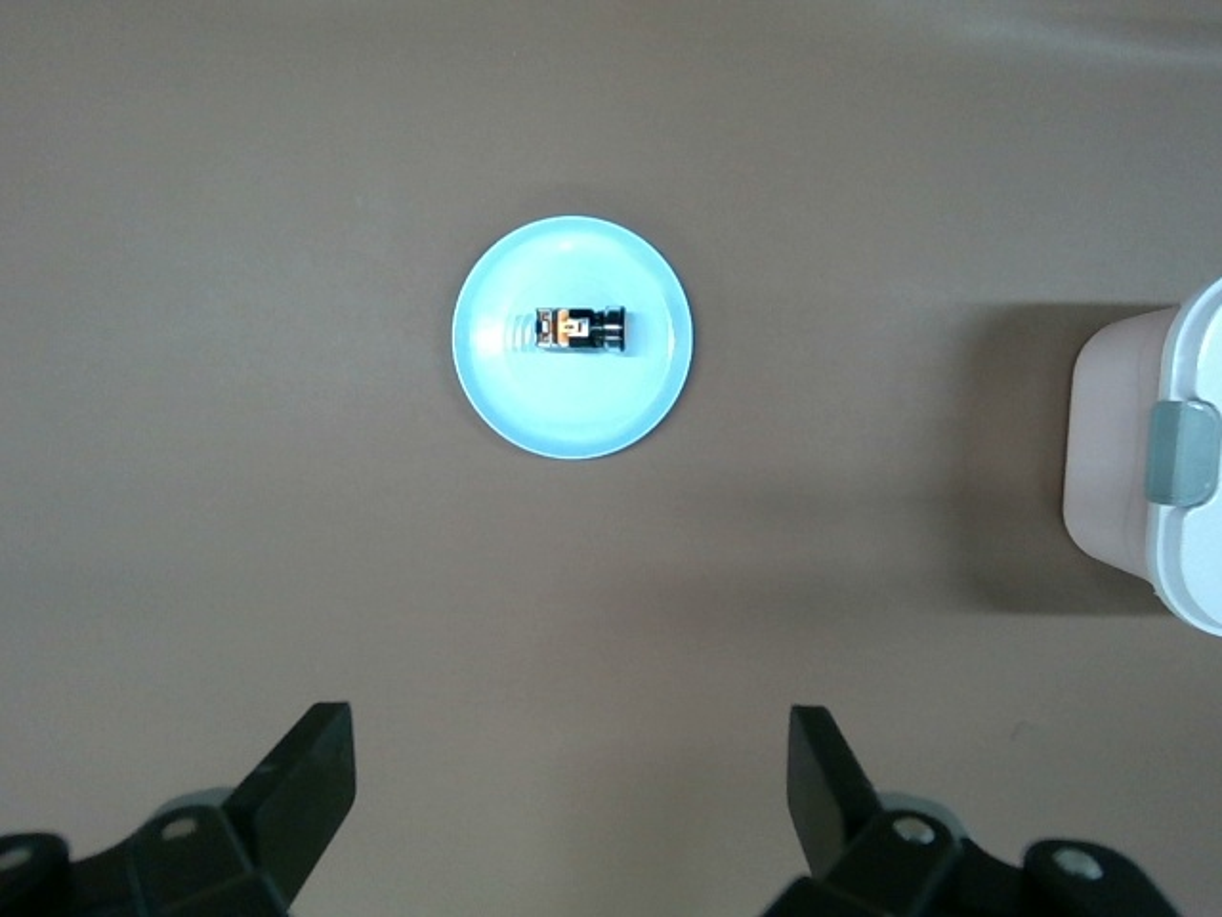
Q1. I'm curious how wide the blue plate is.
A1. 18.5 centimetres

